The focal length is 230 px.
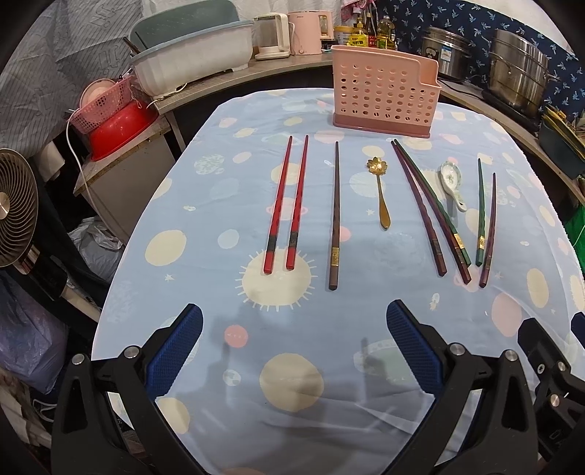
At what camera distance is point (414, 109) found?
29.4cm

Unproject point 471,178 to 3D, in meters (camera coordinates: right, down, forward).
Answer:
(0.275, -0.090, 0.257)

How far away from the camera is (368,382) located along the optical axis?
0.446 feet

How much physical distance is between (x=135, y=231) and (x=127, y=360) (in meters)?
0.254

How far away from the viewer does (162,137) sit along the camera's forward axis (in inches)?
21.07

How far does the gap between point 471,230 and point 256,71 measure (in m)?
0.672

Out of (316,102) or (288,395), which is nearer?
(288,395)

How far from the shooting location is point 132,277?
0.208 metres

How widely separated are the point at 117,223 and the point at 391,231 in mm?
793

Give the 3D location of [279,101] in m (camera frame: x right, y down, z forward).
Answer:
(-0.028, -0.298, 0.431)

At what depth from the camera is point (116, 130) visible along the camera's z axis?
1.612 ft

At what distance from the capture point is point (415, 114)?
0.303 metres

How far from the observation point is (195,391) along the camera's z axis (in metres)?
0.137

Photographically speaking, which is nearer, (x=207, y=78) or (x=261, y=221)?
(x=261, y=221)

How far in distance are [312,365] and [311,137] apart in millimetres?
322

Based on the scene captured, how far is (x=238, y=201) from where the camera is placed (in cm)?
26.8

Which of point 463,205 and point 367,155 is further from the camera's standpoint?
point 367,155

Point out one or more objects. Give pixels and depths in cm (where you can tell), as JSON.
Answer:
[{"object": "dark red chopstick", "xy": [492, 225]}, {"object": "white ceramic spoon", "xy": [451, 182], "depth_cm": 25.4}, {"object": "blue patterned tablecloth", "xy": [292, 365], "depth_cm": 15.1}, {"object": "fan", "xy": [16, 208]}, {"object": "white tub", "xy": [193, 69], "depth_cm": 49.3}, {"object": "single brown chopstick", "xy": [335, 216], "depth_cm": 23.7}]
